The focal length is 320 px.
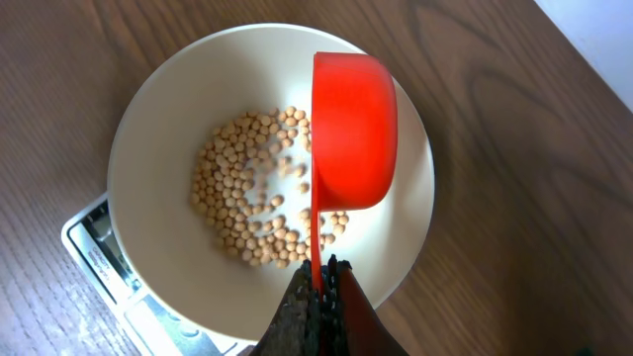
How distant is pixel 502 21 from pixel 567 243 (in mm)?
215

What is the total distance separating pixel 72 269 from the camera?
24.3cm

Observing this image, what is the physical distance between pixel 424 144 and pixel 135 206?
0.156 metres

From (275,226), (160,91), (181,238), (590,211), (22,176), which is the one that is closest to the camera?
(160,91)

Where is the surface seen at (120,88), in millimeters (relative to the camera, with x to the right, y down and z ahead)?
(-159, -73, 262)

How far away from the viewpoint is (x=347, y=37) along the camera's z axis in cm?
28.8

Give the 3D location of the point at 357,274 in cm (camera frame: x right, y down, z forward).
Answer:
(2.6, 5.8, 18.9)

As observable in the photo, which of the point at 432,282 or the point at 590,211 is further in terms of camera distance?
the point at 590,211

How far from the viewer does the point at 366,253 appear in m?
0.197

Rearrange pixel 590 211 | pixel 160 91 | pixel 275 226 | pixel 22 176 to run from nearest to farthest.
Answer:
pixel 160 91 → pixel 275 226 → pixel 22 176 → pixel 590 211

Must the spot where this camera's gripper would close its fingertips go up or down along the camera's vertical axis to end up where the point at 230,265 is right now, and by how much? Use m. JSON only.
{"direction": "down", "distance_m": 0.023}

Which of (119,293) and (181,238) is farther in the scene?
(119,293)

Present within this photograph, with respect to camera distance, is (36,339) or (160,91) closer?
(160,91)

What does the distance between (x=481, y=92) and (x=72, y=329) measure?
0.389 m

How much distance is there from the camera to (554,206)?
11.28 inches

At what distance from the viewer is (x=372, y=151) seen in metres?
0.099

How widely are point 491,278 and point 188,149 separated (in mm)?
263

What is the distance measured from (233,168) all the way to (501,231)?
0.234 meters

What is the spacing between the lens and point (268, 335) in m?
0.063

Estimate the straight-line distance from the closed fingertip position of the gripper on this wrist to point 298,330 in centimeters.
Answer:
3.1

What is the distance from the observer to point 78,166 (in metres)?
0.252

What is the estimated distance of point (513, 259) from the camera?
0.277 metres

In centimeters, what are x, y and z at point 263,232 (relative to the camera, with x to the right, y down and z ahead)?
(-3.4, 3.8, 21.7)

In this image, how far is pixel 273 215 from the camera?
0.222 meters

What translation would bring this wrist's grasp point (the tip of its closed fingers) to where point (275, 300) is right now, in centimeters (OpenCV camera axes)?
(-2.3, 3.9, 9.7)

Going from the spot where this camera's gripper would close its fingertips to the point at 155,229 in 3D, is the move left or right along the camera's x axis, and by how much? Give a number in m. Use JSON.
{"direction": "left", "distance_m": 0.086}

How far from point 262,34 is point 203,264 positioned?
0.451 ft
